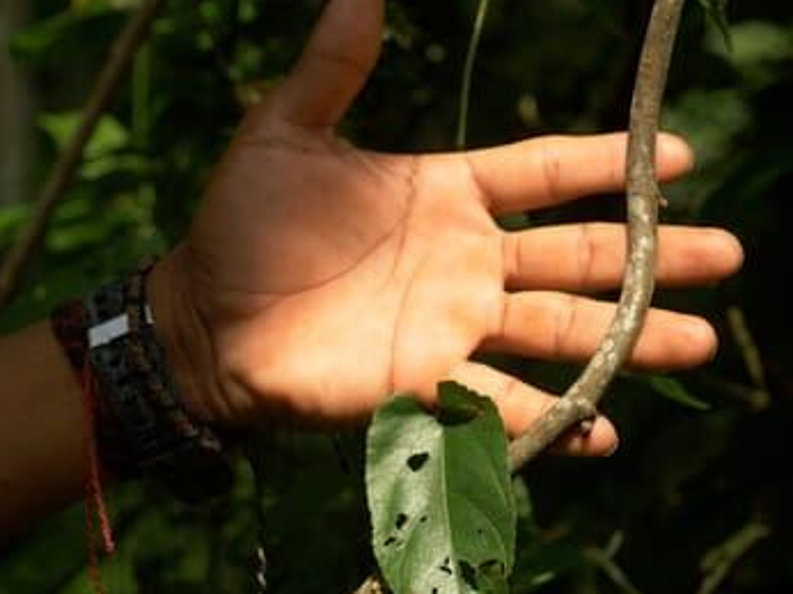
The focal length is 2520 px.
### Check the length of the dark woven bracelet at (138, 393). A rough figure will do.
0.08 meters

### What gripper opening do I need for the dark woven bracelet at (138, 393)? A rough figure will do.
0.03 meters

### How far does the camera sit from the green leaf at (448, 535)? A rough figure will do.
0.68 meters

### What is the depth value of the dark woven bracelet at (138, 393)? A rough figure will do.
0.86 meters

